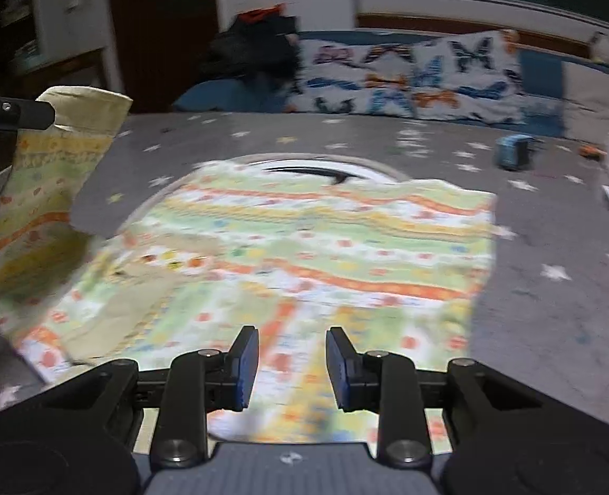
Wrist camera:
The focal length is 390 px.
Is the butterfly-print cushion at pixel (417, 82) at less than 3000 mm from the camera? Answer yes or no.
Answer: yes
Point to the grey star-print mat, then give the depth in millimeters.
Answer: (580, 297), 253 mm
